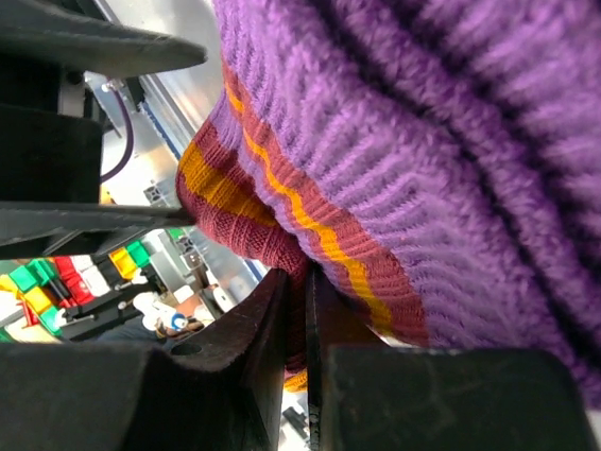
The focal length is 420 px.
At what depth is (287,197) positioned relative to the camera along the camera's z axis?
0.104 metres

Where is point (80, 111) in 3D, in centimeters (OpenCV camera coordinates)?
(-10.0, -5.1, 19.0)

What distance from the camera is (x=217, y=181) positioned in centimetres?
13.5

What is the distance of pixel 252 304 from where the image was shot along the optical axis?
102 millimetres

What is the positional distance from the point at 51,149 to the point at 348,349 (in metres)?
0.182

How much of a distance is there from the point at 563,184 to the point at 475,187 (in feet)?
0.036

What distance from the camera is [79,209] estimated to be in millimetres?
135

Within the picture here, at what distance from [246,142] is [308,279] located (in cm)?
4.6

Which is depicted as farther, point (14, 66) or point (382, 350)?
point (14, 66)

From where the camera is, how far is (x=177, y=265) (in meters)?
1.023

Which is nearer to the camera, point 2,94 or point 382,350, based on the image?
point 382,350

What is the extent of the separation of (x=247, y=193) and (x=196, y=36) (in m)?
0.081

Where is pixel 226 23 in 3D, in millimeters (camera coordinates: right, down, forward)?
(-13, -36, 73)

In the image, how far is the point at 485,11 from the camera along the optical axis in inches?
1.85

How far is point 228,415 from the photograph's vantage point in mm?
65

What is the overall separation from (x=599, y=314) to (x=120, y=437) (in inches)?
2.36

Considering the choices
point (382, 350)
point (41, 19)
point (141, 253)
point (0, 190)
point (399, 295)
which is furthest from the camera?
point (141, 253)

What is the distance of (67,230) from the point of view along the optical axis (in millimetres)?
136

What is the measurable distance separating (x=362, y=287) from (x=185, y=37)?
147 mm

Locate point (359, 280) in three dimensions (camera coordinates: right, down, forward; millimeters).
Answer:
(14, 13, 98)

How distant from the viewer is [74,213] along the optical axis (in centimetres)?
13.3

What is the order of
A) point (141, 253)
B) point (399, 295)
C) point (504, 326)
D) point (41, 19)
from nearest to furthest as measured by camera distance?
point (504, 326) < point (399, 295) < point (41, 19) < point (141, 253)
